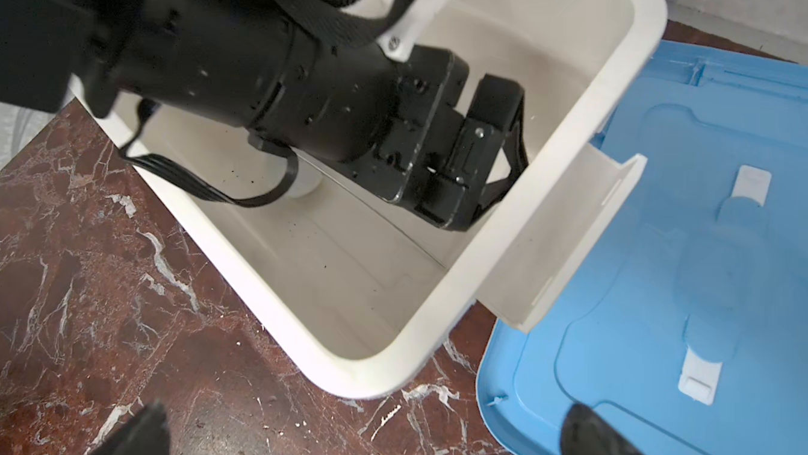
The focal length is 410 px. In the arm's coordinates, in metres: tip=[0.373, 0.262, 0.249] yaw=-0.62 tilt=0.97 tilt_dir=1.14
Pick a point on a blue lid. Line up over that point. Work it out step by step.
Blue lid: pixel (734, 261)
Where the gripper would land: (443, 415)
Error right in the picture ≈ 0.210 m
Error up in the picture ≈ 0.087 m
Picture right, in the arm's axes = (cos(yaw), sin(yaw)) = (cos(-0.62), sin(-0.62)) = (0.814, -0.581)
Picture up, in the arm's axes = (-sin(yaw), cos(yaw)) = (0.581, 0.814)
Move = error right * picture right + error up * picture up = 0.210 * (0.814, -0.581) + 0.087 * (0.581, 0.814) = (0.221, -0.051) m
Target = tip + move = (0.373, 0.262) + (0.221, -0.051) = (0.594, 0.211) m
Length of the move = sqrt(0.221^2 + (-0.051)^2) = 0.227 m
Lined up to begin with (within 0.02 m)? 0.227 >= 0.02, so no
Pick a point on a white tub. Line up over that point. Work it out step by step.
White tub: pixel (359, 374)
Where the gripper would land: (443, 415)
Error right in the picture ≈ -0.016 m
Error up in the picture ≈ 0.013 m
Picture right, in the arm's axes = (cos(yaw), sin(yaw)) = (cos(-0.62), sin(-0.62)) = (0.814, -0.581)
Picture up, in the arm's axes = (-sin(yaw), cos(yaw)) = (0.581, 0.814)
Move = error right * picture right + error up * picture up = -0.016 * (0.814, -0.581) + 0.013 * (0.581, 0.814) = (-0.005, 0.020) m
Target = tip + move = (0.373, 0.262) + (-0.005, 0.020) = (0.368, 0.282) m
Length of the move = sqrt((-0.005)^2 + 0.020^2) = 0.021 m
Lined up to begin with (within 0.02 m)? 0.021 >= 0.02, so no
